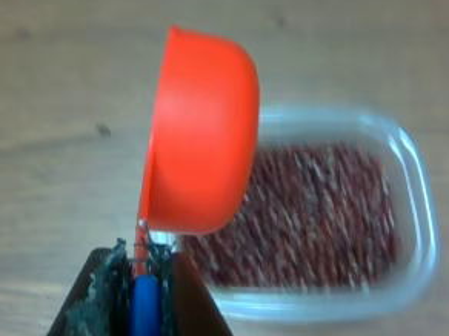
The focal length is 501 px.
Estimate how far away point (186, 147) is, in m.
0.127
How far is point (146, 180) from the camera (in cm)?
12.4
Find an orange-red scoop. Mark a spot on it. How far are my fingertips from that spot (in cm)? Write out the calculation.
Where the fingertips would meet: pixel (154, 277), depth ≈ 9.5 cm
Orange-red scoop: pixel (197, 127), depth ≈ 12.8 cm
Forward = object depth - fingertip depth = 12.8 - 9.5 = 3.3 cm
Right of the fingertips ≈ 1.1 cm
Down from the fingertips ≈ -2.6 cm
Distance = sqrt(forward^2 + right^2 + down^2) = sqrt(3.3^2 + 1.1^2 + (-2.6)^2) = 4.3 cm
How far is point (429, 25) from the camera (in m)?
0.391
